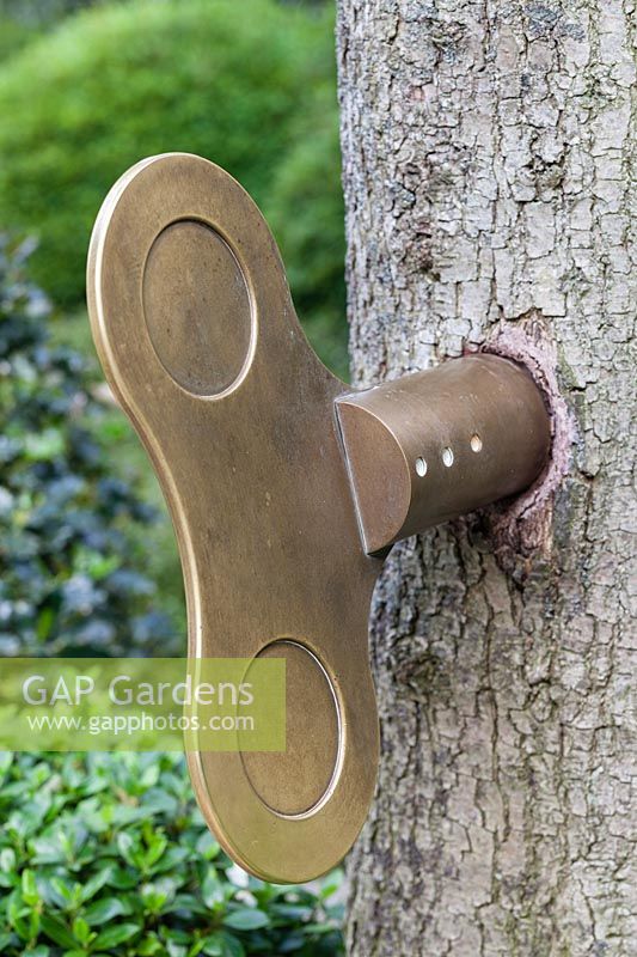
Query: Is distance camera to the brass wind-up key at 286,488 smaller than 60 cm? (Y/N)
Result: N
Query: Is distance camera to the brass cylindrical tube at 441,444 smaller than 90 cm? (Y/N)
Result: N
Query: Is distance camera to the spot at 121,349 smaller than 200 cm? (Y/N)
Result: Y
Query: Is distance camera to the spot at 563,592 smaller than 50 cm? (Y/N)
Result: N
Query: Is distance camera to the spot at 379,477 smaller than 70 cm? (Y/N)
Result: N
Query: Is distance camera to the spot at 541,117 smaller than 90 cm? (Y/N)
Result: N
